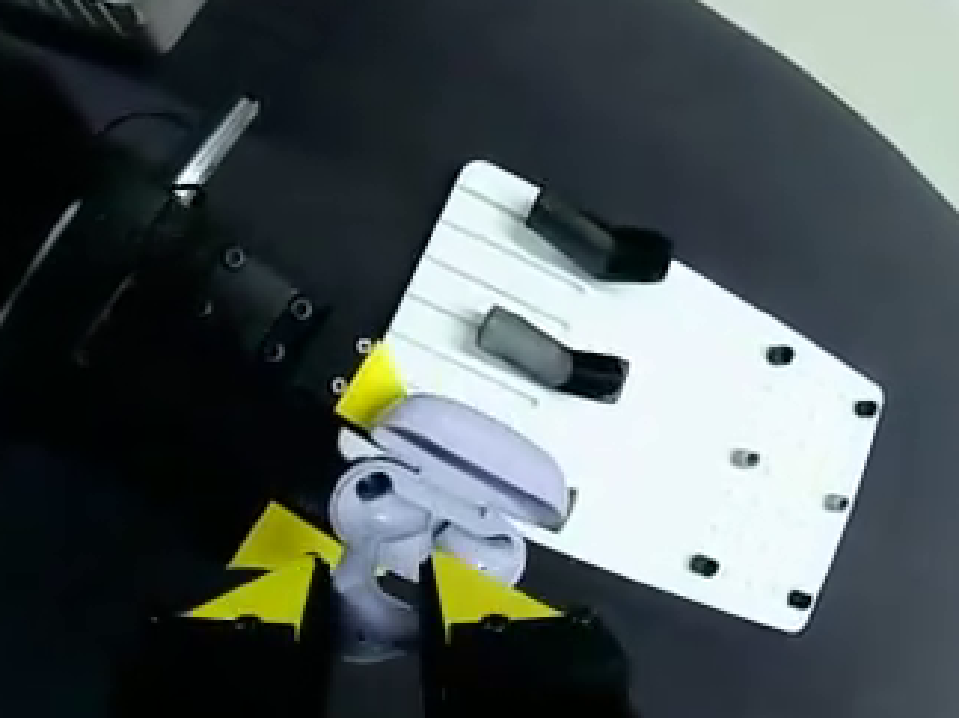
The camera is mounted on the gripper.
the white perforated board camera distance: 11.6 inches
